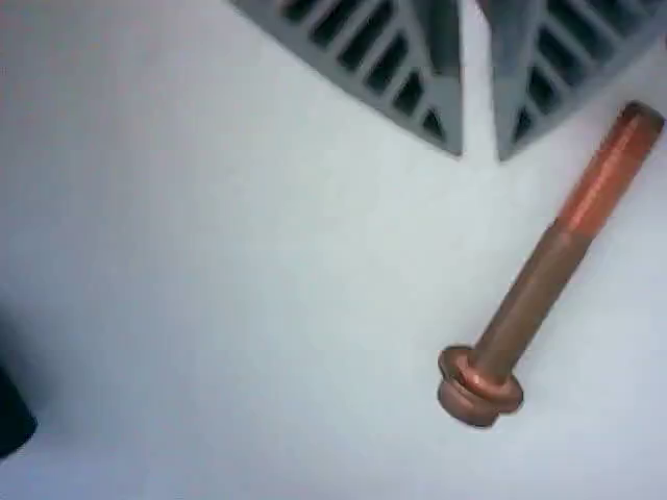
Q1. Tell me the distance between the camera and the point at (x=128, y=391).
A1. 17.6 cm.

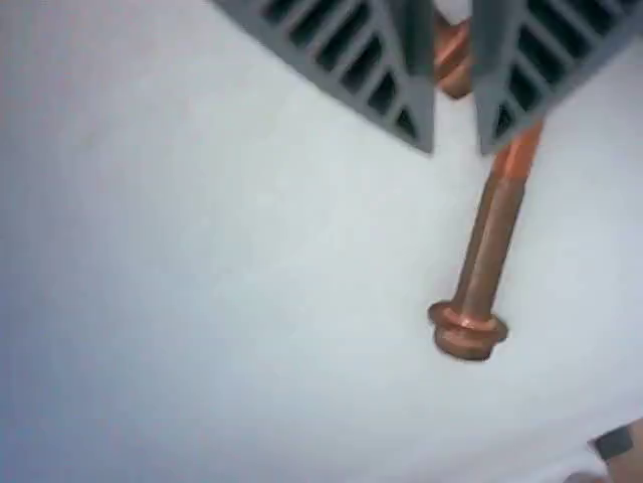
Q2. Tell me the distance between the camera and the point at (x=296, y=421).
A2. 20.3 cm.

